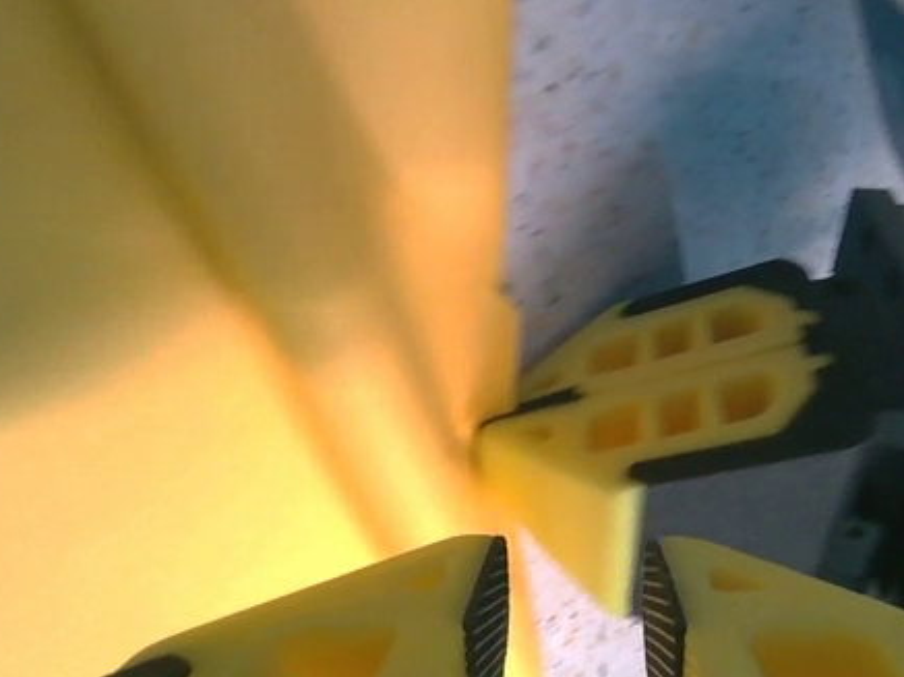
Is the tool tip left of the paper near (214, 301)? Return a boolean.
false
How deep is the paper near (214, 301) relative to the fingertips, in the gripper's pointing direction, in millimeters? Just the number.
32
